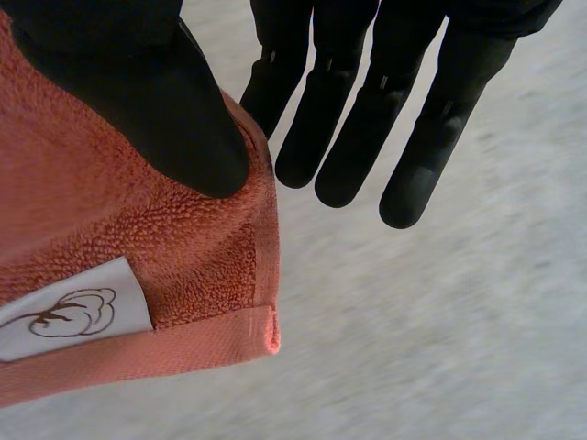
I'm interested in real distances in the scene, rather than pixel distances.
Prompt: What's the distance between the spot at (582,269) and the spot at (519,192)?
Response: I get 0.189 meters.

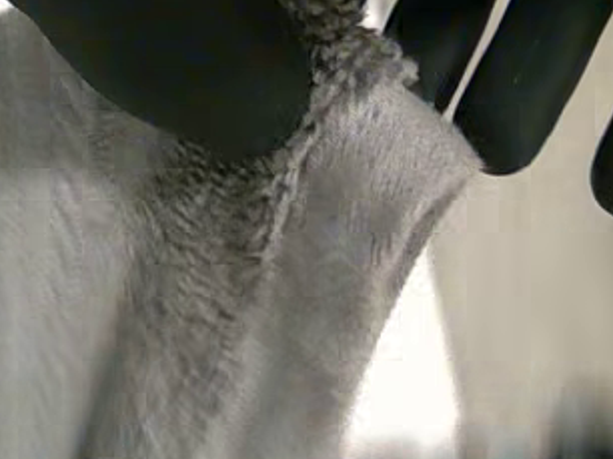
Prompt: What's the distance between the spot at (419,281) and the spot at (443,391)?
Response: I get 0.091 meters.

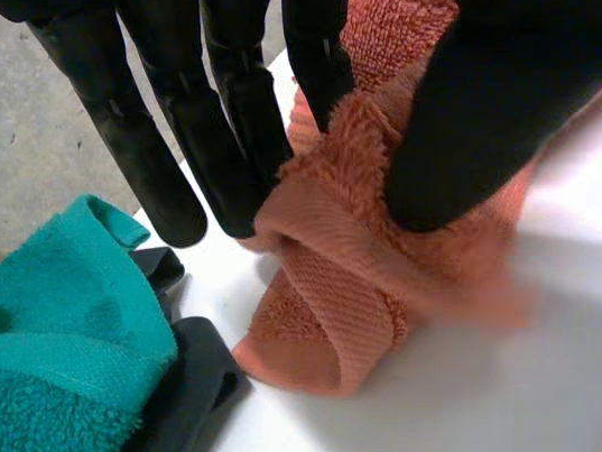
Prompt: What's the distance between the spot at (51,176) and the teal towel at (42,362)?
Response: I get 0.429 meters.

